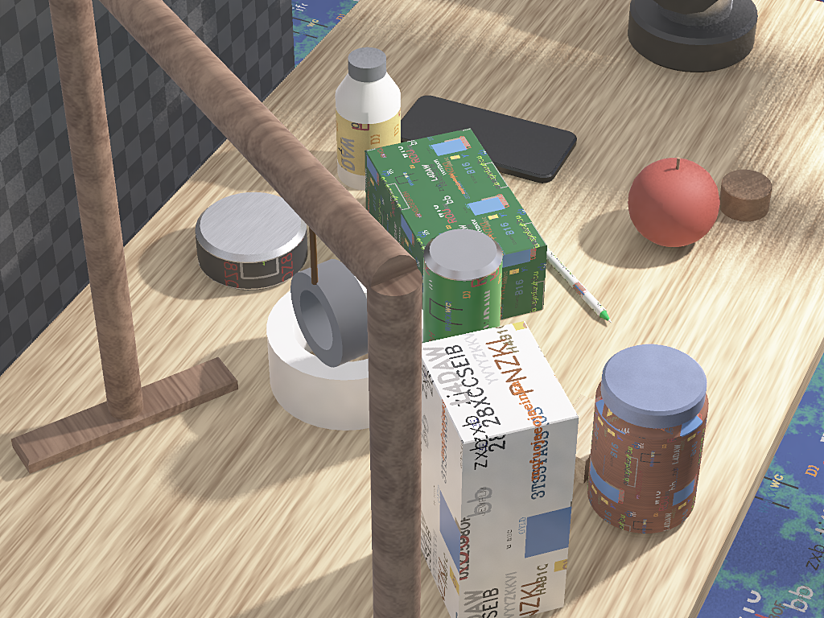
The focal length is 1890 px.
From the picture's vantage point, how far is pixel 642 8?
1674 millimetres

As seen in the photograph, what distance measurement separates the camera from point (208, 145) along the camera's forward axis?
6.463ft

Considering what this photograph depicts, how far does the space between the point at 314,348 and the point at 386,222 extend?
50.2 centimetres

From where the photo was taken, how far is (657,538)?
124.5cm

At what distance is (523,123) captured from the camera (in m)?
1.587

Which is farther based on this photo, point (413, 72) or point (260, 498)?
point (413, 72)

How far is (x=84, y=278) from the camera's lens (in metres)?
1.815

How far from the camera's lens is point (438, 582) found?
1208mm

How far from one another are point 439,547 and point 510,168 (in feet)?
1.473

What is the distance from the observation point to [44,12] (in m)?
1.619

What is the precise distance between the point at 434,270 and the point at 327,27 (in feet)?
5.577

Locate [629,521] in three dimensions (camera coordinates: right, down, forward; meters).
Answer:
(0.142, 0.139, 1.235)

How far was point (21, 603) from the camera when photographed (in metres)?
1.203

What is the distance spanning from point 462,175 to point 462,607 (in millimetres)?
394

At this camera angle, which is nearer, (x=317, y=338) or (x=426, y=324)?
(x=317, y=338)

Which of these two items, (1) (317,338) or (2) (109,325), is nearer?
(1) (317,338)

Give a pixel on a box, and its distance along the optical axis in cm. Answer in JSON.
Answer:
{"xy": [496, 473], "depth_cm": 109.9}

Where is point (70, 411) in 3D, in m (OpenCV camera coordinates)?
(-0.241, 0.072, 1.336)
